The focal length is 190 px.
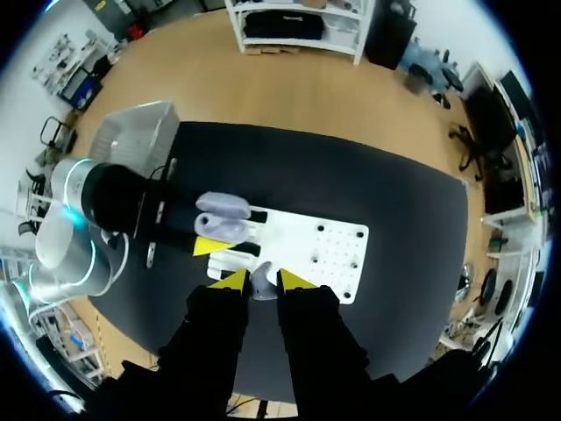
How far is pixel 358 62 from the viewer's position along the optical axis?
1.248m

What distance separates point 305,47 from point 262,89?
2.597 ft

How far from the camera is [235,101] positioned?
1.289 metres

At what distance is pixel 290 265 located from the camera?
33.0 cm

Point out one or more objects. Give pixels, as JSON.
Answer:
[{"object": "small pale earbud", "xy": [261, 282]}]

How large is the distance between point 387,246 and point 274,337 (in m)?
0.298

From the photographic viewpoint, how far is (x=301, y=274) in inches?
12.80

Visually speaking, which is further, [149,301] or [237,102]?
[237,102]

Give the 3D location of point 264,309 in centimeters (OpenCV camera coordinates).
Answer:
(-1.1, 20.6, 32.5)

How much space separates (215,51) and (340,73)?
1.358 meters

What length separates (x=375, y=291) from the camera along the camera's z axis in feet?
1.007

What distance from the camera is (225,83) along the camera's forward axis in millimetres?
1341

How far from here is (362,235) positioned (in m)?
0.323

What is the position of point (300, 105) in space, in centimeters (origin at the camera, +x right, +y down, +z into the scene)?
(22.7, -73.5, 123.0)

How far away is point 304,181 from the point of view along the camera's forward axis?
363 millimetres

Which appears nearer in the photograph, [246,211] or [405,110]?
[246,211]

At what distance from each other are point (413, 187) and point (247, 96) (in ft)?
4.426
